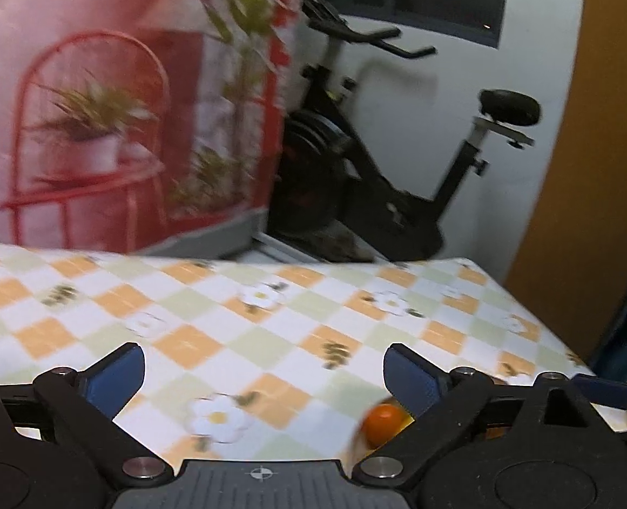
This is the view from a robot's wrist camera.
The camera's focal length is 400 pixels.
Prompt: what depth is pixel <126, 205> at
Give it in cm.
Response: 94.8 centimeters

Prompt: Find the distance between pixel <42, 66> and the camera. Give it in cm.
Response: 60.2 centimeters

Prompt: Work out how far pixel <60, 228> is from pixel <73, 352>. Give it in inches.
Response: 23.0 inches

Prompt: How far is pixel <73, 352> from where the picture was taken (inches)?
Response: 13.7 inches

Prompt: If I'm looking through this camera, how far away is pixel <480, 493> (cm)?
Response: 5.2 centimeters

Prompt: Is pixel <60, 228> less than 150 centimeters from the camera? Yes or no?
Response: Yes

